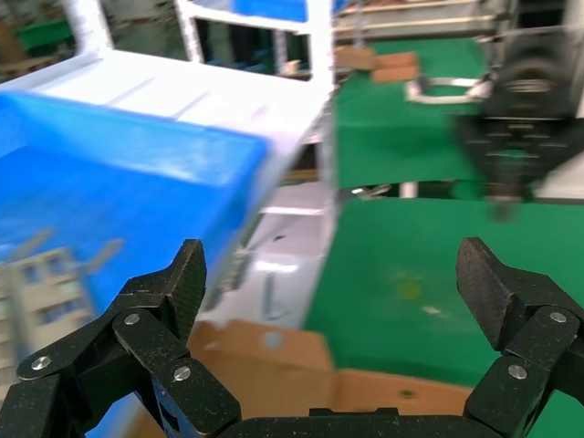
Q1. In this picture, how far from the camera is the spot at (480, 346), in cm? No need to be exact. Don't use digits.
A1. fifty-six centimetres

Q2. please estimate depth for the spot at (142, 154)
Measure in cm. No need to be exact. Don't use digits.
A2. forty-eight centimetres

Q3. Where along the depth axis is the spot at (238, 378), counting from the camera, in cm? No need to be exact. Don't use digits.
A3. forty-nine centimetres

Q4. Give me the range from the camera to the spot at (243, 324). Measure in cm. No need to be exact. Don't use digits.
A4. fifty-two centimetres

Q5. How far is the spot at (396, 60) from me, looking through this camera, in cm? No need to be exact. Don't use digits.
A5. one hundred sixty-four centimetres

Q6. What depth would a depth sensor at the camera report for the spot at (20, 225), in cm? No need to be exact. Don't use digits.
A6. thirty-eight centimetres

Q7. Give the 3D distance separating the spot at (20, 225) and the spot at (480, 346). Measure in cm. No need to be exact. Don't use digits.
A7. fifty-nine centimetres

